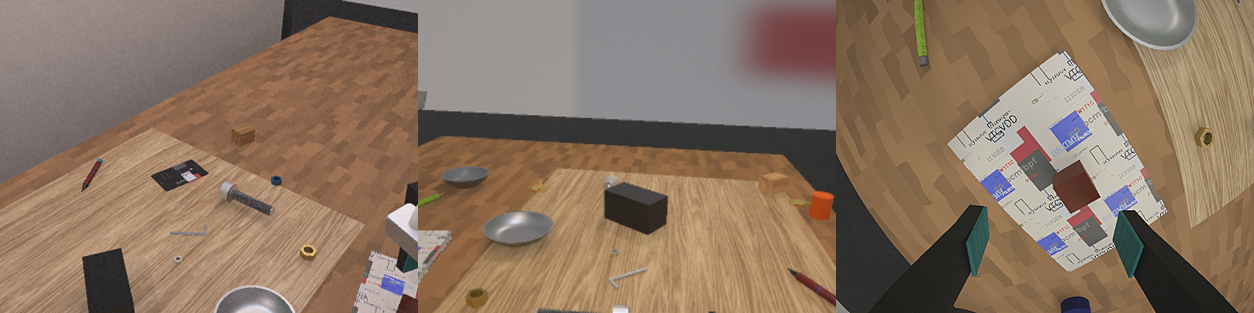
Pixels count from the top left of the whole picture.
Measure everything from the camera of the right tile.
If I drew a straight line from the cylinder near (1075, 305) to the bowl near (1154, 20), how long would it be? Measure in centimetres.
About 32.7 cm.
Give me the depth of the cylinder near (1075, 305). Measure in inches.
About 9.1 in.
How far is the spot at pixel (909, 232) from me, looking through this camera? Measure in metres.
About 0.221 m.
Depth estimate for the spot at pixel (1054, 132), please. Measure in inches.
About 6.8 in.
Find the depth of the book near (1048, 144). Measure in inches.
About 7.0 in.
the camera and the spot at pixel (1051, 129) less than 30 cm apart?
Yes.
